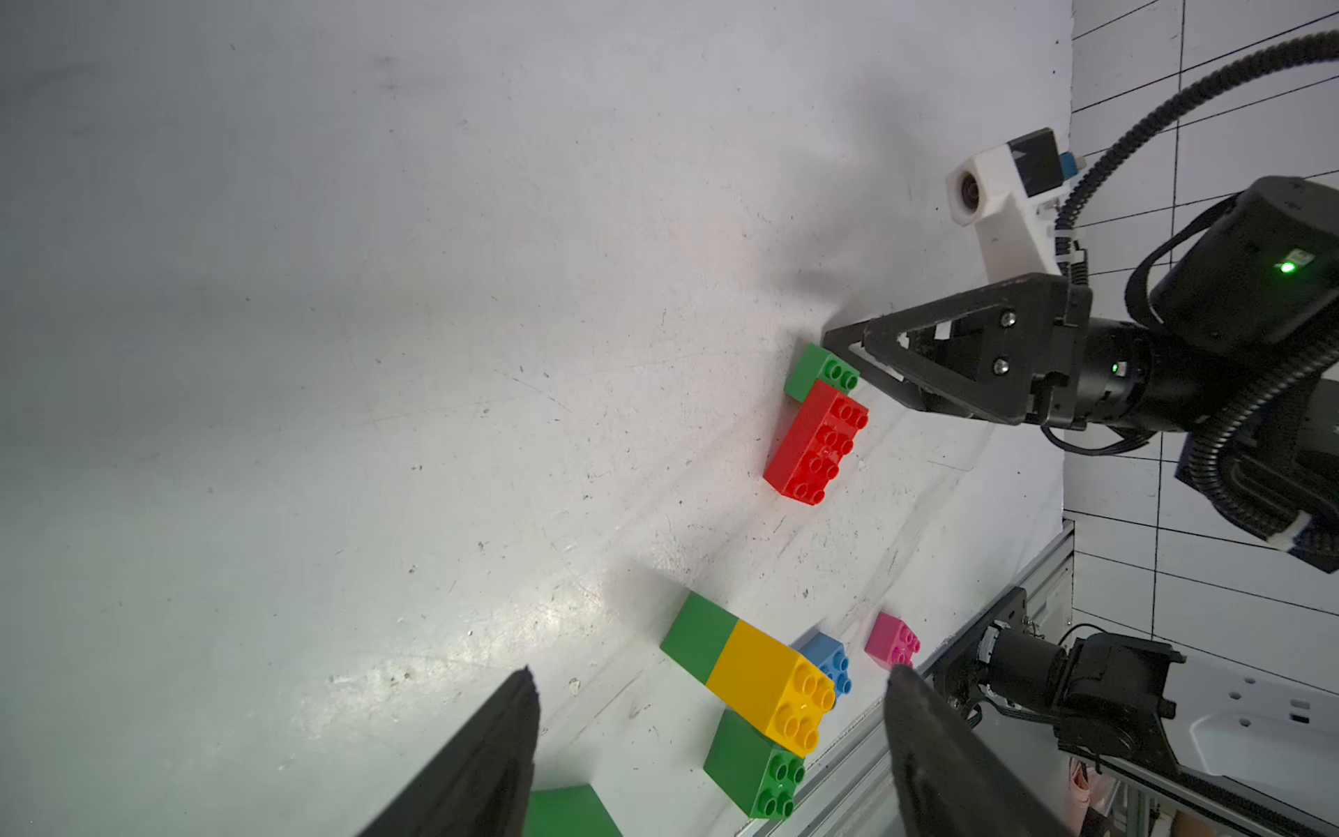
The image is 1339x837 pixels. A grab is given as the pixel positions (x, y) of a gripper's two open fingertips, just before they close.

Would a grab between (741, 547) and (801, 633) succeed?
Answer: No

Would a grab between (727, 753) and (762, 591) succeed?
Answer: Yes

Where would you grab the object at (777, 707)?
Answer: [[708, 706], [775, 633]]

